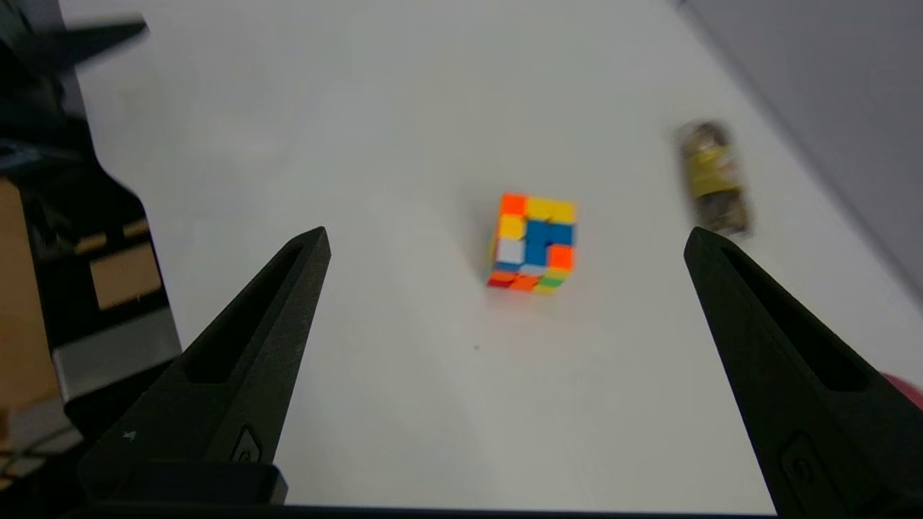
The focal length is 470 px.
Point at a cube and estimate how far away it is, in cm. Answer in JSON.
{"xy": [536, 220], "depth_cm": 33.8}
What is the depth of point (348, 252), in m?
0.37
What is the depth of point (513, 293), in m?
0.38
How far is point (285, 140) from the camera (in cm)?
40.0
